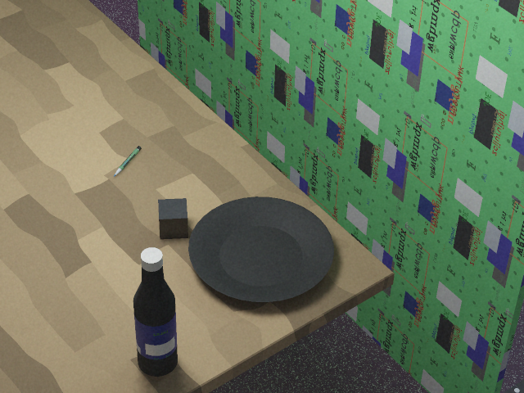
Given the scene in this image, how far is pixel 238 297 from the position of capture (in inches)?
75.79

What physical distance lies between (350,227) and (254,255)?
0.755 meters

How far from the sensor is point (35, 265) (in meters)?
1.996

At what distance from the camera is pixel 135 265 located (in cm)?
200.1

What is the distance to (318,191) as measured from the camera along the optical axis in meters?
2.790

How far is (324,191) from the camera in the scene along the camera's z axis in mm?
2769

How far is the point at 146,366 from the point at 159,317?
4.58 inches

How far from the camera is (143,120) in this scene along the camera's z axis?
2261 mm

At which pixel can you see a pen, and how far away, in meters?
[128,160], 2.171 meters

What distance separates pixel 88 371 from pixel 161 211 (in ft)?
1.023

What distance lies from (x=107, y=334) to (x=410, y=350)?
103.5 centimetres

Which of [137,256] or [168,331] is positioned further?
[137,256]

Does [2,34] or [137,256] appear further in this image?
[2,34]

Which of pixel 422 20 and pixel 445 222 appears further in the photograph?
pixel 445 222

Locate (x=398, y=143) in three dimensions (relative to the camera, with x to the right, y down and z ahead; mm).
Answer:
(271, -105, 2453)

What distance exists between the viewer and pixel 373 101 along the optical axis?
2.460m

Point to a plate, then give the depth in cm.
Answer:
(261, 249), 202.8 cm

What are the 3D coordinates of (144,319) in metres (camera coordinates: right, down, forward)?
(-0.167, 0.175, 1.754)

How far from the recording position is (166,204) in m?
2.038
